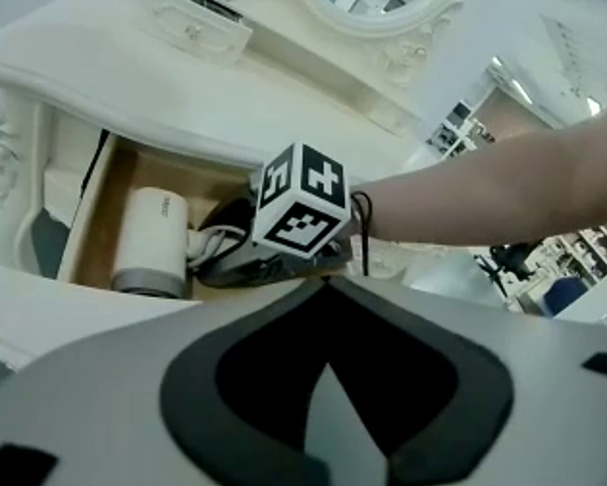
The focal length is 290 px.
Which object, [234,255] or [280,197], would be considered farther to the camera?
[234,255]

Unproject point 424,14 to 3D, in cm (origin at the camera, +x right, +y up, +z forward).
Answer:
(32.9, 57.9, 56.2)

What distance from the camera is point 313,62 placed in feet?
1.814

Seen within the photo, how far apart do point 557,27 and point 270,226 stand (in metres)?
4.458

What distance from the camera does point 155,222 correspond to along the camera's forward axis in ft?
0.943

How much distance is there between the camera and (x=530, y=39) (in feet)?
9.041

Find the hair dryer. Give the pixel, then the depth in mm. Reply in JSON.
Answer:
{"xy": [151, 240], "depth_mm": 277}

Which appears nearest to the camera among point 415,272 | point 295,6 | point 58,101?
point 58,101

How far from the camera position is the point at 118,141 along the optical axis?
35.0 centimetres

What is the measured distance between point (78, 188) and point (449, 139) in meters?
5.304

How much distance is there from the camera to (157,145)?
0.272 m

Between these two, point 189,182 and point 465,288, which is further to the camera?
point 465,288

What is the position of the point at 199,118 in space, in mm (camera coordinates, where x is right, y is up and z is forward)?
(-122, 135, 300)

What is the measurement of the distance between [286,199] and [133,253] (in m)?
0.159

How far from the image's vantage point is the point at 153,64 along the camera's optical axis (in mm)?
300

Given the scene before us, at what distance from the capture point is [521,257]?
8.262ft

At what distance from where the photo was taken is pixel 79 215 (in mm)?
228

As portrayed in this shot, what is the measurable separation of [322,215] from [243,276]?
0.142 m
